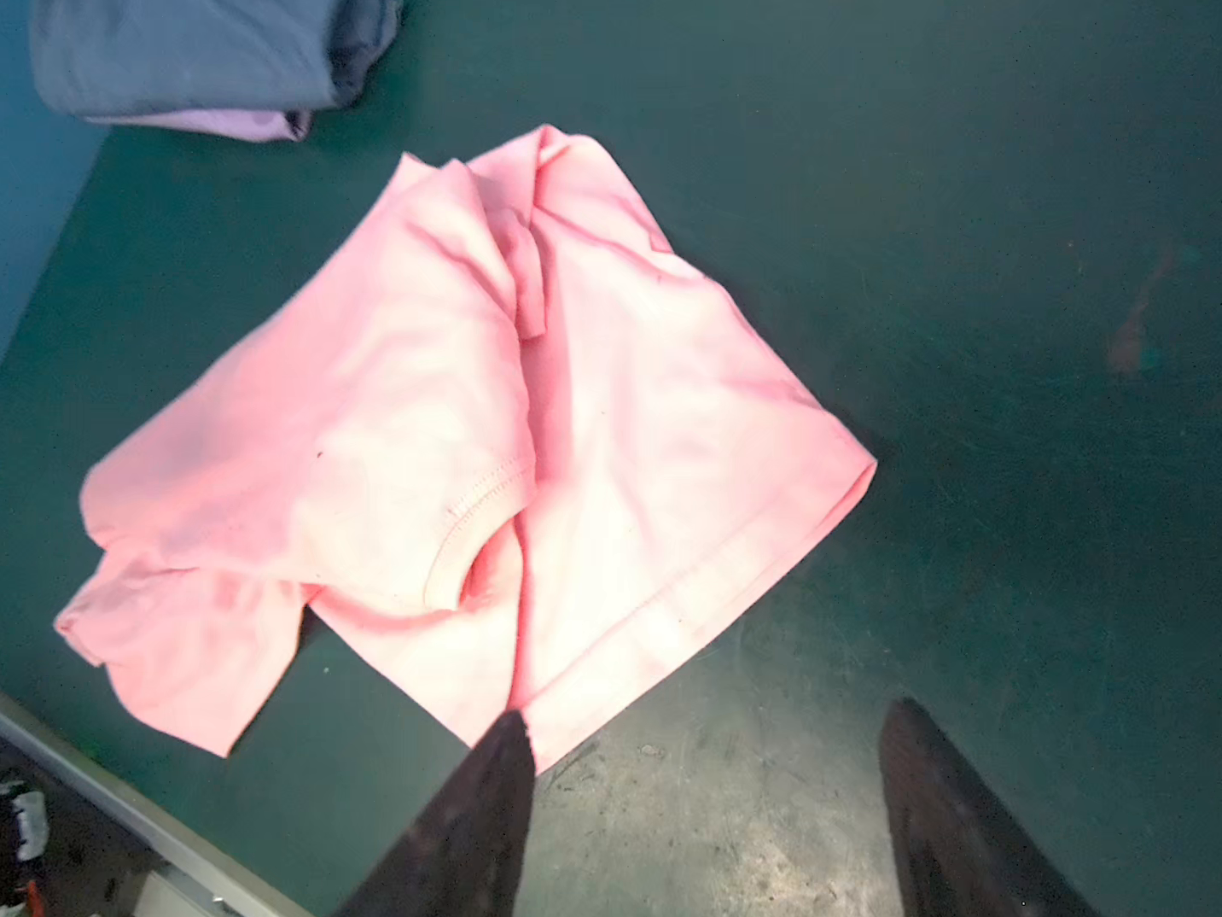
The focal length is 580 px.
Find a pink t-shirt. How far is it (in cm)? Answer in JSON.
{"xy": [449, 434], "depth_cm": 27.5}
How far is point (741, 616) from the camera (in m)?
0.259
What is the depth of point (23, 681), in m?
0.376
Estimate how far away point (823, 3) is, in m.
0.329
